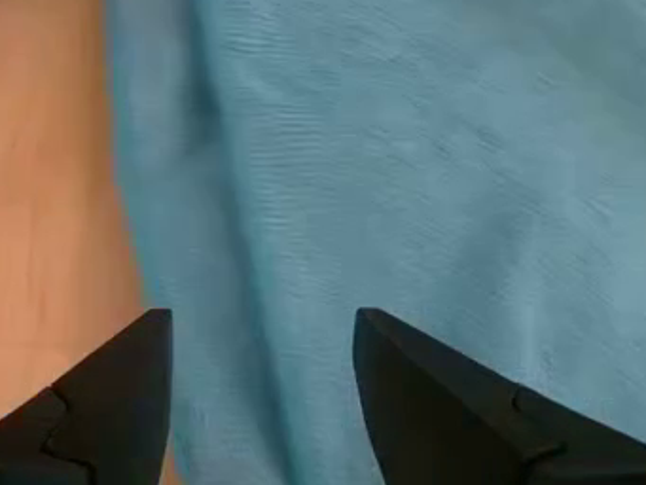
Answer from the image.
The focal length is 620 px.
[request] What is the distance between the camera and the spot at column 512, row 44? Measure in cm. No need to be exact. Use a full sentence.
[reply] From the lens, the spot at column 512, row 44 is about 19 cm away.
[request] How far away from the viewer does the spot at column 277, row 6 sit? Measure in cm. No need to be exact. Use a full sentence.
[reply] In camera coordinates, the spot at column 277, row 6 has a depth of 18 cm.
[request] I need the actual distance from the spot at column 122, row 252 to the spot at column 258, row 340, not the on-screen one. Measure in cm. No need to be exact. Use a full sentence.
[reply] distance from the spot at column 122, row 252 to the spot at column 258, row 340 is roughly 4 cm
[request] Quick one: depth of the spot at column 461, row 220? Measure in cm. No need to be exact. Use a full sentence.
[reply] The spot at column 461, row 220 lies at roughly 17 cm from the camera.
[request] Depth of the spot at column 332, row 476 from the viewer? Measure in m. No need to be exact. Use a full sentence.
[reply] The spot at column 332, row 476 has a depth from the camera of 0.14 m.
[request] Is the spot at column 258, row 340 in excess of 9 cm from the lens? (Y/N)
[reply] Y
